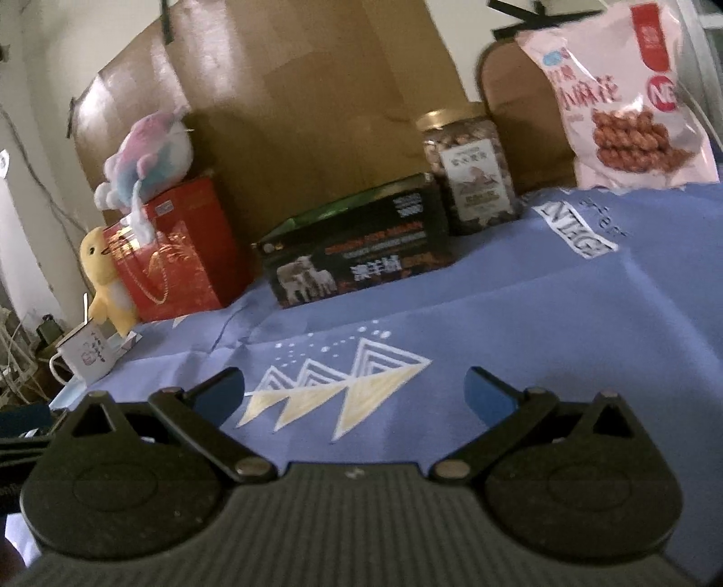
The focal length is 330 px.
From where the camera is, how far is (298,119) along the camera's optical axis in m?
0.450

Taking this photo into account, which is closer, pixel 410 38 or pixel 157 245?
pixel 410 38

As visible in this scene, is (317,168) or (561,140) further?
(317,168)

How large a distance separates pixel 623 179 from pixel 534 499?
1.385 feet

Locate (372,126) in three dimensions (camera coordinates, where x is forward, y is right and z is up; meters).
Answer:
(0.441, 0.028, 0.231)

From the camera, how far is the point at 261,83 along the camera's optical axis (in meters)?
0.427

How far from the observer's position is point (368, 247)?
12.91 inches

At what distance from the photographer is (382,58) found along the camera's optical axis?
0.386 metres

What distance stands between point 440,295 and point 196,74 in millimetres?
513

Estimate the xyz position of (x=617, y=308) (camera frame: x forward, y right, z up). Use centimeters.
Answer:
(16.2, 16.6, -1.2)

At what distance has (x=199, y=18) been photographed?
0.376 meters

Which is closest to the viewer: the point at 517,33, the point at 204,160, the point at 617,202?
the point at 617,202

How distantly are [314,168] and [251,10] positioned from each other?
11.36 inches

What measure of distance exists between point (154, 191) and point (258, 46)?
0.875 ft

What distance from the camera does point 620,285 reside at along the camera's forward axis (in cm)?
17.6

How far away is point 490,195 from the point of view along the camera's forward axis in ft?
1.178

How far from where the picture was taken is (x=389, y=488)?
0.051 metres

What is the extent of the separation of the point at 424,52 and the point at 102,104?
619mm

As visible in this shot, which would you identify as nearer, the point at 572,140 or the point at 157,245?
the point at 572,140

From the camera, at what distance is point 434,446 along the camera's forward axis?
14.8 centimetres

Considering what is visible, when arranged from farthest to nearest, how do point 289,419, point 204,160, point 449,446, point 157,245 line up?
point 204,160 > point 157,245 > point 289,419 > point 449,446

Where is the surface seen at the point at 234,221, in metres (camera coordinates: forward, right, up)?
(0.547, -0.202, 0.115)

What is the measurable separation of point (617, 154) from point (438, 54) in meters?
0.270
